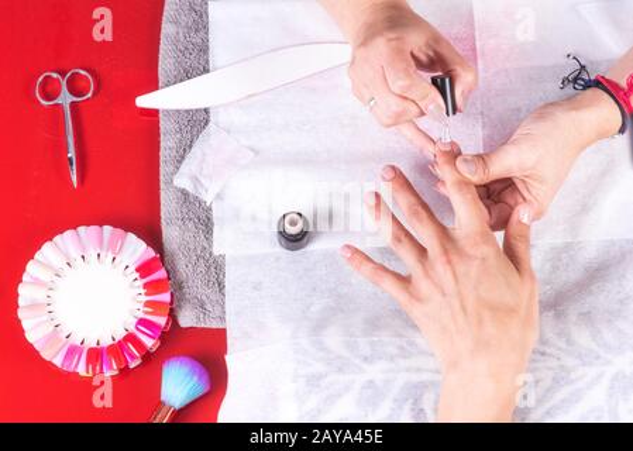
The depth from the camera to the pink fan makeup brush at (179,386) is 35.0 in.
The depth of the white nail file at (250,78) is 37.1 in.
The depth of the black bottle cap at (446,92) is 34.2 in.
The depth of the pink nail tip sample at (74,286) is 35.3 in.
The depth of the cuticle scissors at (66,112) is 37.0 in.
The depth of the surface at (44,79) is 37.6 in.
